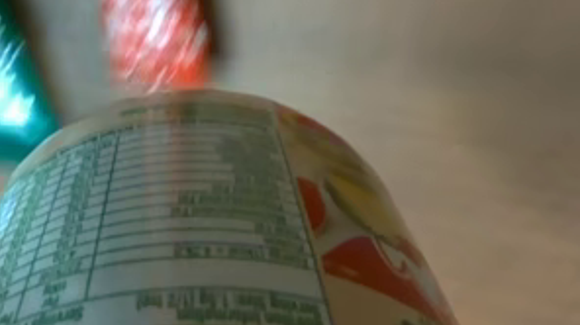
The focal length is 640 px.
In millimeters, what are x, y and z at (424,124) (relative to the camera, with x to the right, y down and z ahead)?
(34, -10, 171)

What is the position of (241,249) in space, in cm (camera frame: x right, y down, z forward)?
(-0.5, 0.9, 6.9)

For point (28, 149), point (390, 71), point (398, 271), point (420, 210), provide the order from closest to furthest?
1. point (398, 271)
2. point (390, 71)
3. point (420, 210)
4. point (28, 149)

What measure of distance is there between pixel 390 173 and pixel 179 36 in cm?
7.1

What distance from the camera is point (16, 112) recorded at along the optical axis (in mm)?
213

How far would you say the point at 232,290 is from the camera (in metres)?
0.064

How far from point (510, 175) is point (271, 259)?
11.9 centimetres

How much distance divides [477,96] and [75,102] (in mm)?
131

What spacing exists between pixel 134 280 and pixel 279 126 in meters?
0.035

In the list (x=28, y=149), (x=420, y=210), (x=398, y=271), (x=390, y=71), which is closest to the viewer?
(x=398, y=271)

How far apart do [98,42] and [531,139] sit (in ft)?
0.407

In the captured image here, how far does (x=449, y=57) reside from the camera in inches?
6.09

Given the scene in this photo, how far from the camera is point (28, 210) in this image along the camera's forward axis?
0.078 metres

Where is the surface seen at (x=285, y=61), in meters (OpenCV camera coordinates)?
(-0.002, -0.027, 0.171)

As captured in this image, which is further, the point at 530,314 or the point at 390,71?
the point at 530,314

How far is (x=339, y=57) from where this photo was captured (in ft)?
0.541

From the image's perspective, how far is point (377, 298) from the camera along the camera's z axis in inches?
2.78

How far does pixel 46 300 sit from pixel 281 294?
0.024m

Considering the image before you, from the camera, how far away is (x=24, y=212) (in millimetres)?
79

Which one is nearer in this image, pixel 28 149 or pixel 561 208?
pixel 561 208

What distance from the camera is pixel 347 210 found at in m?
0.082

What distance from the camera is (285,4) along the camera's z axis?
15.9cm

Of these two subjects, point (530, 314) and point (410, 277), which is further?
point (530, 314)
